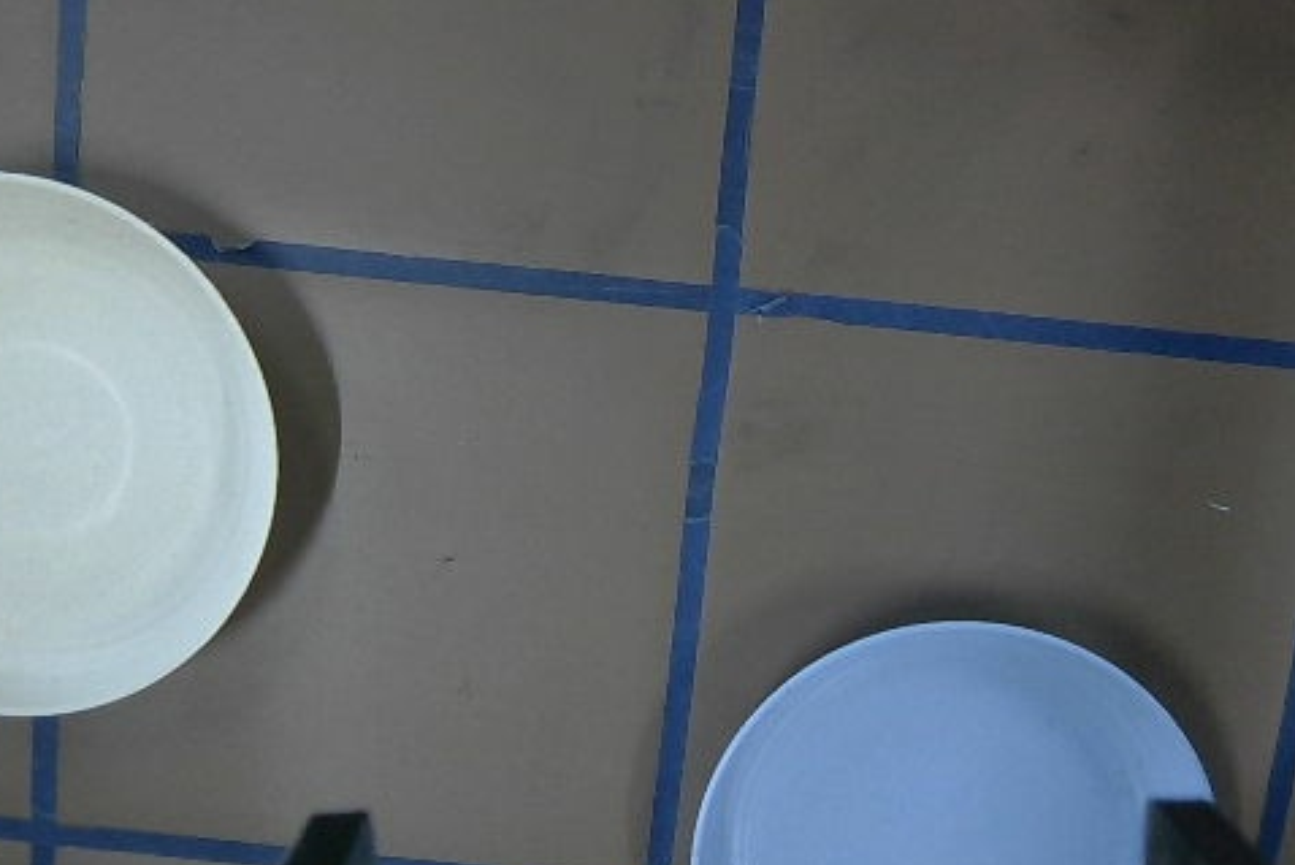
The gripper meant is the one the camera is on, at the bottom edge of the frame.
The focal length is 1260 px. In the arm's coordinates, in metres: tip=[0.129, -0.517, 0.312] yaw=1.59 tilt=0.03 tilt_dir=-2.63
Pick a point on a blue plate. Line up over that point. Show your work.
Blue plate: pixel (919, 833)
Going straight down, the gripper lands at: (705, 462)
Error right in the picture ≈ 0.081 m
Error up in the picture ≈ -0.150 m
Picture right, in the arm's axes = (cos(yaw), sin(yaw)) = (cos(1.59), sin(1.59)) = (-0.019, 1.000)
Picture up, in the arm's axes = (-sin(yaw), cos(yaw)) = (-1.000, -0.019)
Move = error right · picture right + error up · picture up = 0.081 · (-0.019, 1.000) + (-0.150) · (-1.000, -0.019) = (0.148, 0.084) m
Goal = tip + move = (0.129, -0.517) + (0.148, 0.084) = (0.277, -0.433) m
Length of the move = √(0.148² + 0.084²) = 0.170 m
Lined up before the move (within 0.02 m)? 0.170 ≥ 0.02, so no
